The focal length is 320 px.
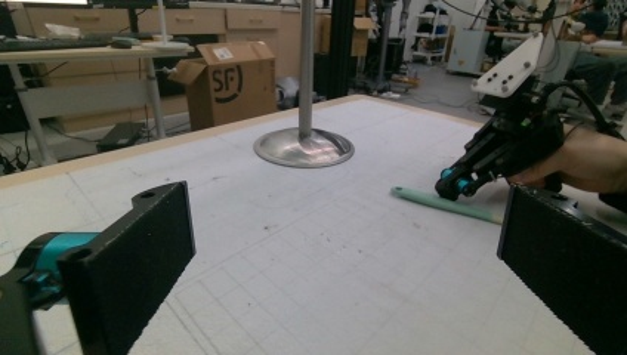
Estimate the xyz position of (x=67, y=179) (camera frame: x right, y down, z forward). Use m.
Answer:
(-0.290, 0.002, 0.375)

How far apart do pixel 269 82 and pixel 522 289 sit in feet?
6.935

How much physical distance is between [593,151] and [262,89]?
2.023 metres

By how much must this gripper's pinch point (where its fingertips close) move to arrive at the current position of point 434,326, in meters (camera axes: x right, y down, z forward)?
(0.072, 0.093, 0.103)

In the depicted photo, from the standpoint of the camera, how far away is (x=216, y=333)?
0.203 m

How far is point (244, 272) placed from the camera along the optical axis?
9.98 inches

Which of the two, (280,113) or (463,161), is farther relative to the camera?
(280,113)

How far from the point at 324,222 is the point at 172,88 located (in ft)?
8.662

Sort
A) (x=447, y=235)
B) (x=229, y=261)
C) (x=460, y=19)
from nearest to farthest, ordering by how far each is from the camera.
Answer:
1. (x=229, y=261)
2. (x=447, y=235)
3. (x=460, y=19)

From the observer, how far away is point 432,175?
1.430 feet

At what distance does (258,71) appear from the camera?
2078mm

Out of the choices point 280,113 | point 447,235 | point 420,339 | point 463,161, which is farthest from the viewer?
point 280,113

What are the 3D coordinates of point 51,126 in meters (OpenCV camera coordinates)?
(-1.892, -0.369, 2.291)

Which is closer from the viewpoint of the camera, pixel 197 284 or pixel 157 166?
pixel 197 284

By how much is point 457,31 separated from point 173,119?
3690mm

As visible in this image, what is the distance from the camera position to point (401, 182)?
1.344ft

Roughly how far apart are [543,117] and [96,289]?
37.5 centimetres

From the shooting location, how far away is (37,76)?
6.456 feet

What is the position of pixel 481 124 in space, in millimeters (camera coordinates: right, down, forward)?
(355, -112, 677)

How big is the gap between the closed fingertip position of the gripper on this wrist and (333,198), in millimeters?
253

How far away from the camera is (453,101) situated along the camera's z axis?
10.778 feet

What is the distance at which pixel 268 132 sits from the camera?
56.3 cm

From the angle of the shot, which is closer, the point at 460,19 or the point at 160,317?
the point at 160,317

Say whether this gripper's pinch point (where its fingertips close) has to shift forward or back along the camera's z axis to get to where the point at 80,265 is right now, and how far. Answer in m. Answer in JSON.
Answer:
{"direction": "back", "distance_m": 0.059}

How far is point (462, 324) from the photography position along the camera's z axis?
219mm

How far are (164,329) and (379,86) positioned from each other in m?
3.600

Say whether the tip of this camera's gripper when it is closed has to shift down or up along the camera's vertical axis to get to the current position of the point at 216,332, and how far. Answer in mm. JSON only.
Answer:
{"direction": "down", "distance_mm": 92}
